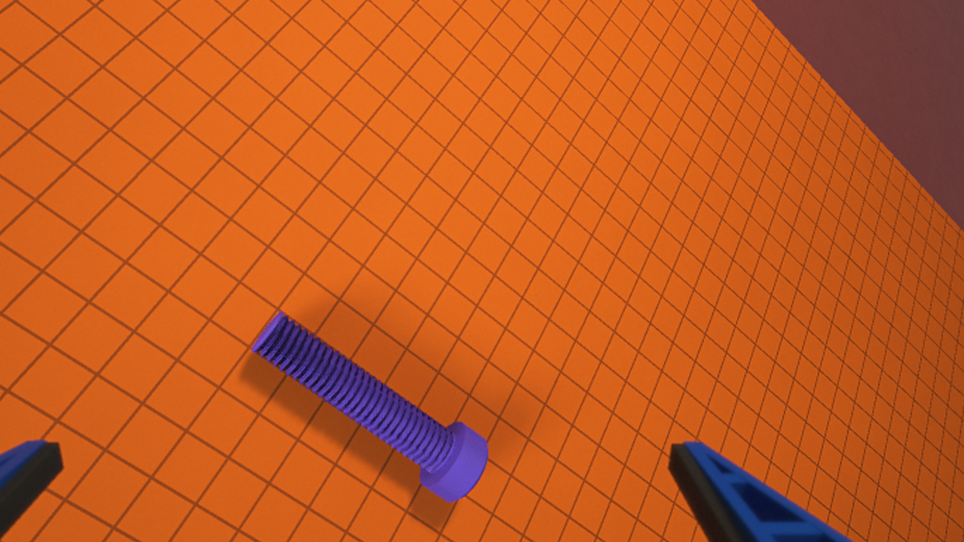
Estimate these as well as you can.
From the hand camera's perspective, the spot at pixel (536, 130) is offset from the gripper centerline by 2 centimetres up.
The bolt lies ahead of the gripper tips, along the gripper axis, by 13 centimetres.
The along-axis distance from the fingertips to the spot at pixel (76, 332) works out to 12 centimetres.
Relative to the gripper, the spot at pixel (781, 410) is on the right.
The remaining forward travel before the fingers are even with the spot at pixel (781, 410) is 25 centimetres.
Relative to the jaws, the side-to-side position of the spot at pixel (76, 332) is 12 centimetres to the left.
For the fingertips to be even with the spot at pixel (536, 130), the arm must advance 26 centimetres.
